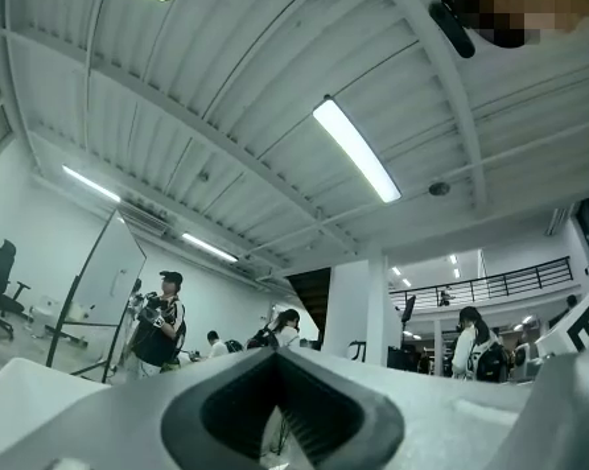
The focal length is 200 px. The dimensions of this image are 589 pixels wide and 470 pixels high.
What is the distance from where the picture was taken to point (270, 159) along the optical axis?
208.8 centimetres

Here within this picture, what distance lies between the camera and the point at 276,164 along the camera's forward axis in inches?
84.28

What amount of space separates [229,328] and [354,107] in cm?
469.1

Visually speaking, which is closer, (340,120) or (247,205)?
(340,120)

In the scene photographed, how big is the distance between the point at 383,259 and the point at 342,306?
40.99 inches

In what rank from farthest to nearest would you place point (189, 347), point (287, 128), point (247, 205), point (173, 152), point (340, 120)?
point (189, 347), point (247, 205), point (173, 152), point (287, 128), point (340, 120)

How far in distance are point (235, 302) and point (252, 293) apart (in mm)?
490

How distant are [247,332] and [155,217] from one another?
3332 millimetres

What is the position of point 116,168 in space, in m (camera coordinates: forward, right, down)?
(2.294, -2.675, -1.079)

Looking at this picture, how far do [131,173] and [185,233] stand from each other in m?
1.315

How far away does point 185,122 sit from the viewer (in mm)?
1549

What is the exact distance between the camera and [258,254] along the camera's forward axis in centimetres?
379.9

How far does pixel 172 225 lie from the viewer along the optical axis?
3.445 meters

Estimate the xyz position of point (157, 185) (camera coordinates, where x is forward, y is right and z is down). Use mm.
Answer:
(2628, -2091, -801)

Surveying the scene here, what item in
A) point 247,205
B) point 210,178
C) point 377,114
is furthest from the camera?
point 247,205

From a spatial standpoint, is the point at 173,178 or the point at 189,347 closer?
the point at 173,178

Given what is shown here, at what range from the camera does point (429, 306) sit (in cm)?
632.7

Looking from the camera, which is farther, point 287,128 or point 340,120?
point 287,128

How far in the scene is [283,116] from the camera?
165.8 centimetres

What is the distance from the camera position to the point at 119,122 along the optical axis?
5.463 feet

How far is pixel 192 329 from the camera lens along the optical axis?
363.9 centimetres

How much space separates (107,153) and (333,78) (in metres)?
3.064

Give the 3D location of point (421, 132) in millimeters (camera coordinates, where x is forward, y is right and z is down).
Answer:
(1551, 1146, -915)
